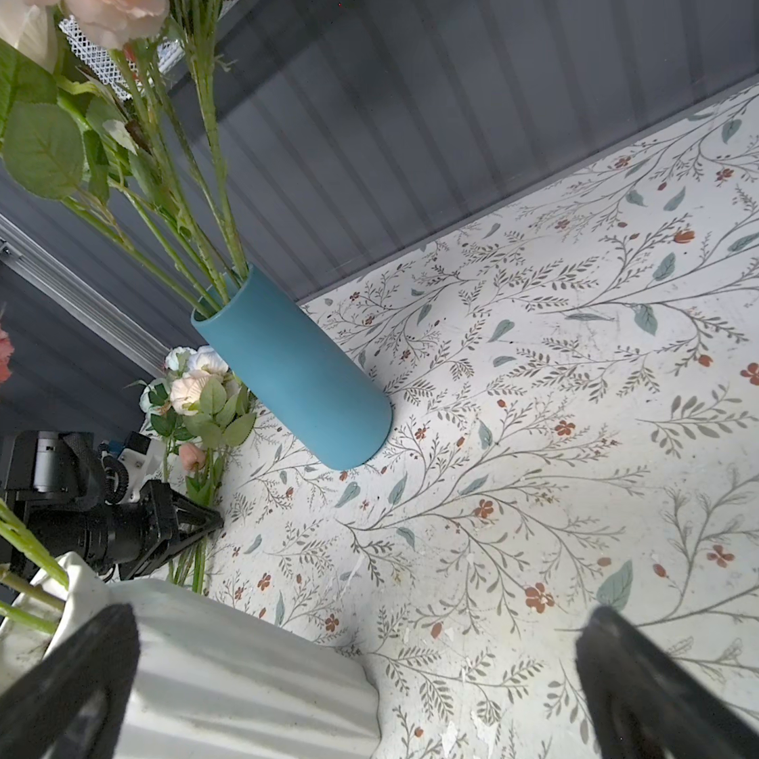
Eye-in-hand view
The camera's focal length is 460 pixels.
Query: What's the approach distance from the fingertips to the white vase seen at (225, 664) (centimeters)? Number only.
Result: 8.9
Query: Compute the lateral displacement of the white vase seen at (225, 664) from the center of the fingertips. In centimeters, please. Number only. Positive means right.
Result: -6.9
Query: What's the vertical misalignment between the gripper heading and the white vase seen at (225, 664), seen in the wrist cam (centimeters)? Number only. Use signs: + is up.
Result: -15.1
